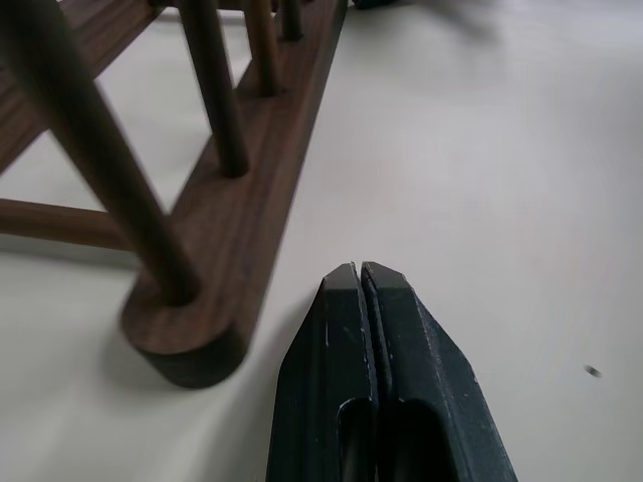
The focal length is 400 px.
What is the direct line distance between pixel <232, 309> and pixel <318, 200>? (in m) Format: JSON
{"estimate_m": 0.06}
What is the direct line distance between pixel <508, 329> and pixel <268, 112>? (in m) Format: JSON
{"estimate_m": 0.09}
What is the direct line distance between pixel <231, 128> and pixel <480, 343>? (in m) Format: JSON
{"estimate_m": 0.08}
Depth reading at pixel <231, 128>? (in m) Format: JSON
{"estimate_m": 0.10}
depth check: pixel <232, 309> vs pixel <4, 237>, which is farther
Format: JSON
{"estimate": "pixel <4, 237>"}
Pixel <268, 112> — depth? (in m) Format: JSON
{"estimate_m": 0.12}
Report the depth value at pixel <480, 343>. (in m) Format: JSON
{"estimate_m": 0.10}
